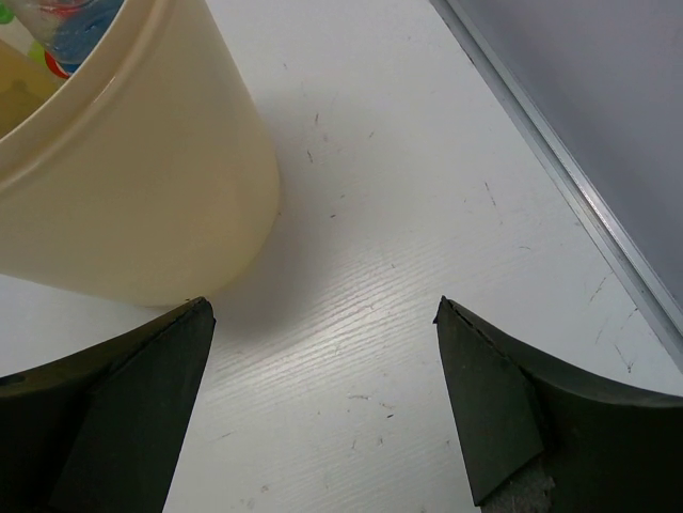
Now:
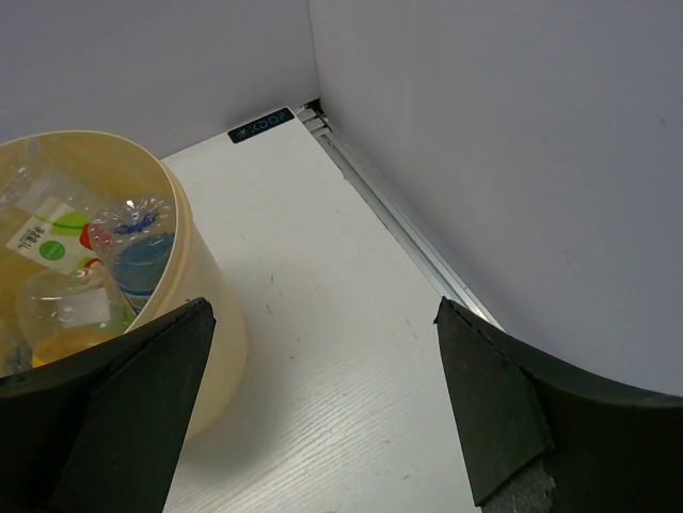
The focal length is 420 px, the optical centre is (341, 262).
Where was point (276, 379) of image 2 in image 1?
[312, 240]
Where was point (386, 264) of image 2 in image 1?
[467, 110]
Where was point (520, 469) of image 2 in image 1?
on the gripper
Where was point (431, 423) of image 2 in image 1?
[500, 313]
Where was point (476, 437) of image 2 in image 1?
on the gripper
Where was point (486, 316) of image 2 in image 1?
[592, 190]
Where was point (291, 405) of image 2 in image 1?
[327, 272]
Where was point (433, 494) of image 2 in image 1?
hidden
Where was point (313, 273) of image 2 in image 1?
[369, 115]
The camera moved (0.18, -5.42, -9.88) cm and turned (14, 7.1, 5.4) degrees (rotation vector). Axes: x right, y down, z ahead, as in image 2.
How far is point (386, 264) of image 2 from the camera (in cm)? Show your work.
Match in image 1: (467, 110)
Lens distortion: small
With the camera's turn undone = (467, 110) rotated by (-14, -7.1, -5.4) degrees = (398, 213)
Parallax in y = 213 - 264 = -51 px
Pixels from centre = 213 - 262 = -49 px
Depth = (focal length · move down - pixels from centre · move ahead) / parallax = (420 · (-5.42) - (-49) · (-9.88)) / (-51) = (-2276.4 - 484.12) / (-51) = -2760.52 / (-51) = 54.1 cm
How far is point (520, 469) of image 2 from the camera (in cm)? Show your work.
Match in image 1: it moves with the camera, so can't triangulate
Estimated depth ≈ 8.0 cm
